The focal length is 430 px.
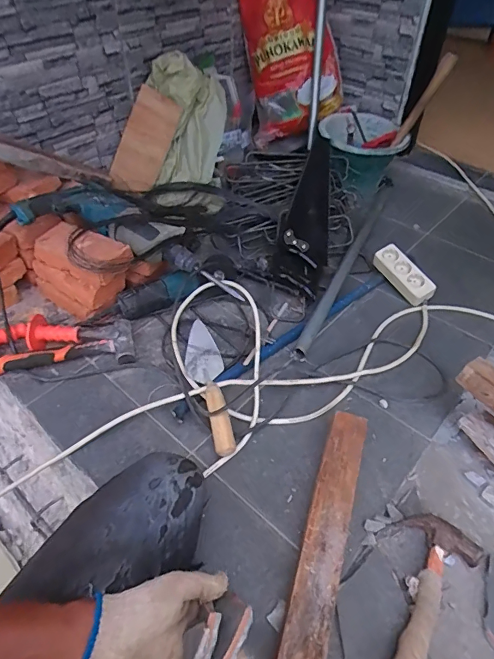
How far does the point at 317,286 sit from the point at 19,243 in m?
0.655

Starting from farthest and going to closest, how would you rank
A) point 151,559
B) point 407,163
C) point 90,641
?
point 407,163 > point 151,559 > point 90,641

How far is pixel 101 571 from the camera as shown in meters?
0.467

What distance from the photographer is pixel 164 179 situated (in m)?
1.124

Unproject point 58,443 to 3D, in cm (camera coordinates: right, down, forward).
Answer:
(-32.6, 19.7, 74.0)

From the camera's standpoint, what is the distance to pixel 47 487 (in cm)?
77.3

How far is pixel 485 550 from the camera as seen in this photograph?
0.632 m

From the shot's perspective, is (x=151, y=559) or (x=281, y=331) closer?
(x=151, y=559)

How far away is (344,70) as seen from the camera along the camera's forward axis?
130.9 cm

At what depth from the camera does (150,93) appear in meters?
1.063

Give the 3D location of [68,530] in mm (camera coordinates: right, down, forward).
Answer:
(-216, 243, 518)

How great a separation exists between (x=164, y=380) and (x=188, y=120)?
666 millimetres

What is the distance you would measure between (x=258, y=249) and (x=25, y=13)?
692 mm

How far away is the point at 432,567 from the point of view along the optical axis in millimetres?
594

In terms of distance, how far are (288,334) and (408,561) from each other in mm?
449

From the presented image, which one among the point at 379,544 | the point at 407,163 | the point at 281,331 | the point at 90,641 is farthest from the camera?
the point at 407,163

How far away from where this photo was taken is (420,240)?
44.36 inches

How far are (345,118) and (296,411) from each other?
90.3cm

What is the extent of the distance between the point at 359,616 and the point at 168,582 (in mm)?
286

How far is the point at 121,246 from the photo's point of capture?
88.6cm

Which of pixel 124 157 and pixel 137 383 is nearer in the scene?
pixel 137 383

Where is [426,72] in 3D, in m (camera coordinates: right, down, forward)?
(0.508, -0.729, 1.214)
